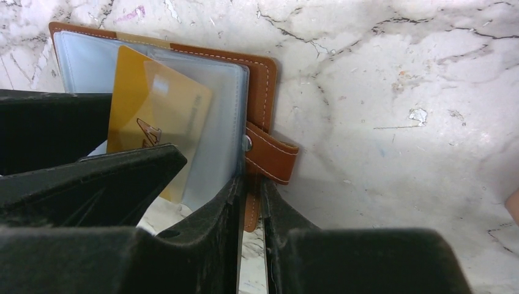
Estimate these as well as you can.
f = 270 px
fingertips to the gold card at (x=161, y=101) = 0.07 meters
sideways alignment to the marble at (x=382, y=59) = 0.05 meters to the right
